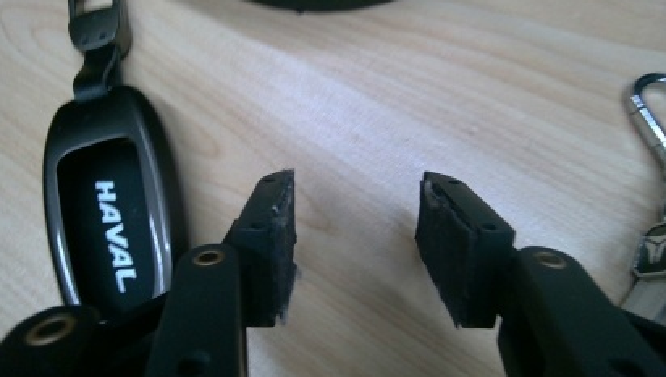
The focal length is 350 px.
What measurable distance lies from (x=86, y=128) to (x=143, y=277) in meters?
0.050

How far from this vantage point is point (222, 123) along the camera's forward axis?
128mm

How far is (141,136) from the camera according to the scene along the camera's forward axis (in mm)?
108

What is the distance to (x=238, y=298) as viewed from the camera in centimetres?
5.7

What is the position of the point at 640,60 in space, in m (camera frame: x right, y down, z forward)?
(0.114, -0.047, 0.130)

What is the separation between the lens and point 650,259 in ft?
0.337

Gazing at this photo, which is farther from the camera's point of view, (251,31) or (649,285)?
(251,31)

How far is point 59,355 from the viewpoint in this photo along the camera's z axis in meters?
0.047

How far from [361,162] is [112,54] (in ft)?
0.329

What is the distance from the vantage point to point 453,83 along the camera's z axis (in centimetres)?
13.0

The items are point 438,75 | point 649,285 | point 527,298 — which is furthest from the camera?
point 438,75

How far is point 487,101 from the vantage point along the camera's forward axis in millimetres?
127

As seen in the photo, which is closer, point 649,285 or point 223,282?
point 223,282

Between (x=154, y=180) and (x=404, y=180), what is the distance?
0.080 meters

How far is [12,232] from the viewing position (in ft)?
0.387

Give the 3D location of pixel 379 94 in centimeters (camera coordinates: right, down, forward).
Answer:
(1.7, -3.5, 13.0)

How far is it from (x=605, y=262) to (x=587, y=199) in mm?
20

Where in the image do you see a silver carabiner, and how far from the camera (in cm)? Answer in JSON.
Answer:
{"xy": [653, 122], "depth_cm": 12.0}

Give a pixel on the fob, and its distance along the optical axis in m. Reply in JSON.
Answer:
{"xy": [109, 212], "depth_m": 0.106}
